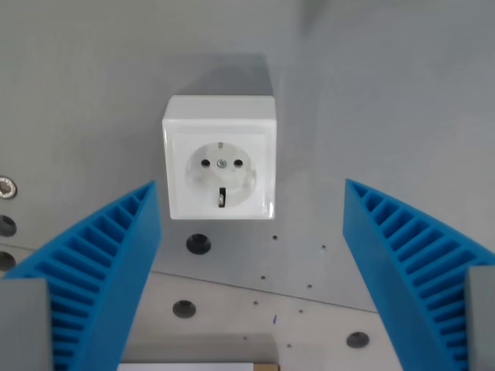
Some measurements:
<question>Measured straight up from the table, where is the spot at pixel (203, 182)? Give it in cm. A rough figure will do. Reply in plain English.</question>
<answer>The spot at pixel (203, 182) is 4 centimeters above the table.</answer>
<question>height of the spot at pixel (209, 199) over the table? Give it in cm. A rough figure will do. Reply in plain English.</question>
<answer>The spot at pixel (209, 199) is 4 centimeters above the table.</answer>
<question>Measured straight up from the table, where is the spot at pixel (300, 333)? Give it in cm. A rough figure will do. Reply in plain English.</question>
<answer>The spot at pixel (300, 333) is 0 centimeters above the table.</answer>
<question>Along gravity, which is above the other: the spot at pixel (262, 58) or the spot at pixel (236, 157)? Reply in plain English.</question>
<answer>The one that's higher is the spot at pixel (236, 157).</answer>
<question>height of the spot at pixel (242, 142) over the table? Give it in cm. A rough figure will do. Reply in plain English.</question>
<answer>The spot at pixel (242, 142) is 5 centimeters above the table.</answer>
